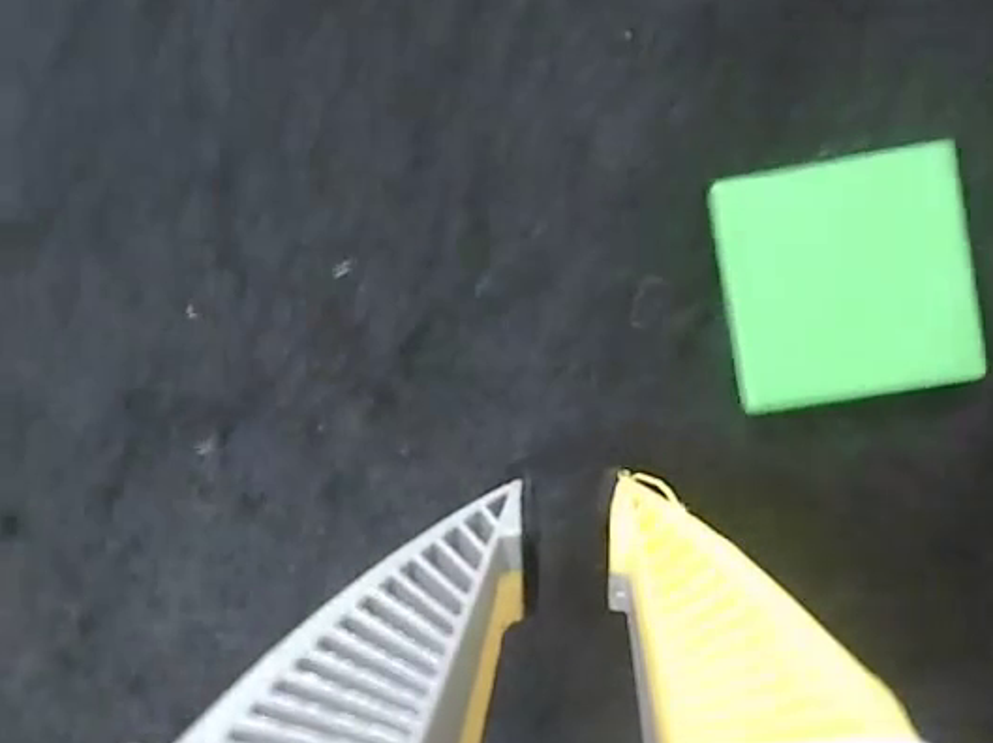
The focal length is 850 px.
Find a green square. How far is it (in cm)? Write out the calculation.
Pixel: (847, 276)
Edge pixels: (725, 296), (968, 258)
Span in pixels = sqrt((968 - 725)^2 + (296 - 258)^2) = 246 px
True span: about 3.5 cm
Depth = focal length * true span / span in pixels = 850 * 3.5 / 246 = 12.1 cm
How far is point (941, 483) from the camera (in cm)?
13.3
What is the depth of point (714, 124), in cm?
13.5
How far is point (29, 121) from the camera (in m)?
0.146
